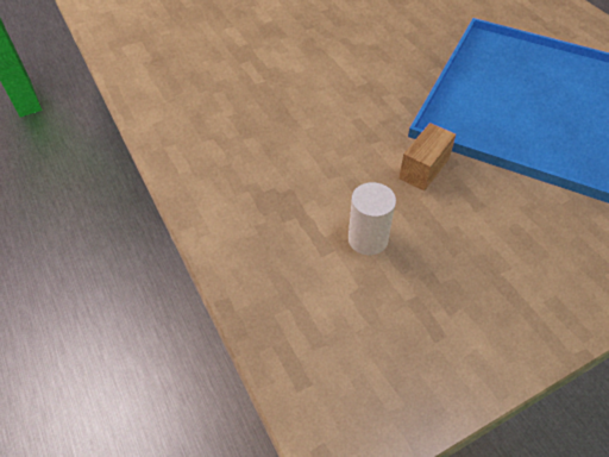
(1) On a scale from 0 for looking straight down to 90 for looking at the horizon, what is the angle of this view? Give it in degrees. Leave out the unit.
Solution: 37
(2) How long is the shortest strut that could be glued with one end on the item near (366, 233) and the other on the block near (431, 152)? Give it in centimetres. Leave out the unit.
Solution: 7.1
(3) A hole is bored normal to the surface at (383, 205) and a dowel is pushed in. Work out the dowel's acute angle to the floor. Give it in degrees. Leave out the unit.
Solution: 89
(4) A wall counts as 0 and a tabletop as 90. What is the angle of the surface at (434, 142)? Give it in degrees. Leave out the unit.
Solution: 90
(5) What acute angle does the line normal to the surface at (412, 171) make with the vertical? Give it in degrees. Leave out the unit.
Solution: 90
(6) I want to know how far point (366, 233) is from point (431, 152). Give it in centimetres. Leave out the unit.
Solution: 12.9
